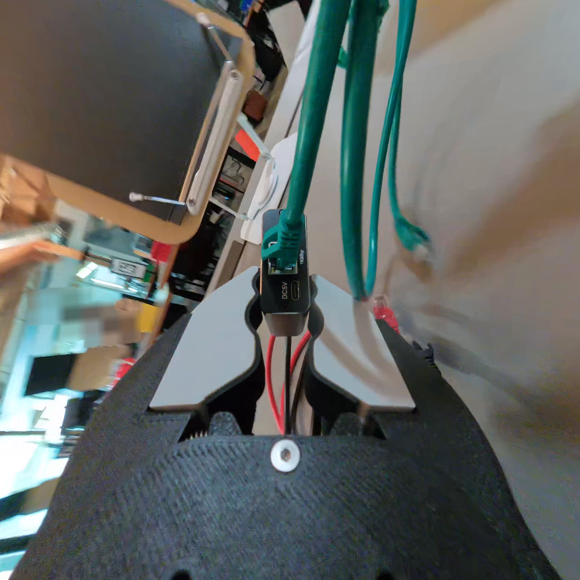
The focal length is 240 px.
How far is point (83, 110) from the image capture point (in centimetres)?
36.2

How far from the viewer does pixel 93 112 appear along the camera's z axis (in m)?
0.361

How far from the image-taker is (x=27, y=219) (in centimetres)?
490.4

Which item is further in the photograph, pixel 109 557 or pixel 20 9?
pixel 20 9

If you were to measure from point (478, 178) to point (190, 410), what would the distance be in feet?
0.715

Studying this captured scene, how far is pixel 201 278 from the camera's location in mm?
2073

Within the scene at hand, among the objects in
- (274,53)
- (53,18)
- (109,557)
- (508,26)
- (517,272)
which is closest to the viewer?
(109,557)

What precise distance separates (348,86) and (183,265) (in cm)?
196.5

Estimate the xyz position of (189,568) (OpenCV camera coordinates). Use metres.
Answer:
(-0.015, 0.043, 0.037)

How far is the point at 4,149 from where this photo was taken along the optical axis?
37.7cm

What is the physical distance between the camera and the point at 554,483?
0.351 ft

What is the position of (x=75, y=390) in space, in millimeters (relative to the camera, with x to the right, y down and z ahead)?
(-1444, 674, 1637)

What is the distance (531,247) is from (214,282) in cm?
63.9

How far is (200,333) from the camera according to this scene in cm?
8.5

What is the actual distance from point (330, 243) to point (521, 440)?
22.4cm

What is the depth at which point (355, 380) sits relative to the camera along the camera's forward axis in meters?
0.069

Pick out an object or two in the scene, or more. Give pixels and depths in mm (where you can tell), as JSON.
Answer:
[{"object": "small black switch", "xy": [284, 282], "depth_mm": 105}, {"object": "red plug", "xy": [384, 312], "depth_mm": 194}, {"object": "green ethernet cord", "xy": [309, 125]}, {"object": "loose green plug", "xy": [409, 233], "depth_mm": 197}]

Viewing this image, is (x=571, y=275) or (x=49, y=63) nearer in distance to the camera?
(x=571, y=275)
